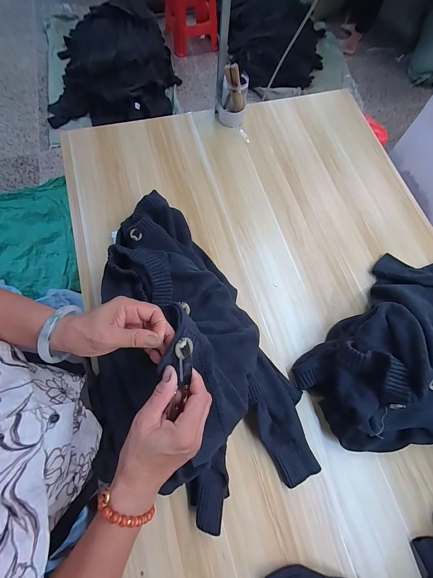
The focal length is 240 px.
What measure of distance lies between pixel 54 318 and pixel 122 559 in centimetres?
25.1

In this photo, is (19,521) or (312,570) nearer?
(19,521)

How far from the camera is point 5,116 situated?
149.3cm

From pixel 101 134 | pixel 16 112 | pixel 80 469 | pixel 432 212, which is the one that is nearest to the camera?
pixel 80 469

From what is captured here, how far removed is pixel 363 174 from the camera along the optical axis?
2.382ft

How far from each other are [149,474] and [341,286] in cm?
59.6

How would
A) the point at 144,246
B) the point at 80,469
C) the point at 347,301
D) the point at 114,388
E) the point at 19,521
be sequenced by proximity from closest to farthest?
the point at 19,521 → the point at 80,469 → the point at 114,388 → the point at 144,246 → the point at 347,301

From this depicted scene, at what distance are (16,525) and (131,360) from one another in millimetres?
224

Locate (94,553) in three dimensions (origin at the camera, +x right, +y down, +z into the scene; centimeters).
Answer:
(-11.3, 24.6, 21.9)

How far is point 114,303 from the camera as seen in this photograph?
0.280 meters

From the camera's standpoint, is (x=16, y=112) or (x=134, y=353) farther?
(x=16, y=112)

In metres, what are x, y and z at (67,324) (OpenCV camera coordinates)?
(-0.167, 0.039, 0.264)

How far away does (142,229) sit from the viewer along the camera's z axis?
20.94 inches

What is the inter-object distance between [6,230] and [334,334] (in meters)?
1.711

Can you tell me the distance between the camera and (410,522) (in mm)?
471

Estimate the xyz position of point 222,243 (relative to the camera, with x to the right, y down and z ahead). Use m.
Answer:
(0.016, -0.129, 0.660)

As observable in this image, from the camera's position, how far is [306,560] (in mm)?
444

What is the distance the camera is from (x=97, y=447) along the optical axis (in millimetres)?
399

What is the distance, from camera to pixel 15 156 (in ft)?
4.832

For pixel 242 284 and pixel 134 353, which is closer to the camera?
pixel 134 353

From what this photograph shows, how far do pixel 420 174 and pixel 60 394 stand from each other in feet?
6.015

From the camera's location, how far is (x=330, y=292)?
62.1cm

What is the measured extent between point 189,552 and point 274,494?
187mm
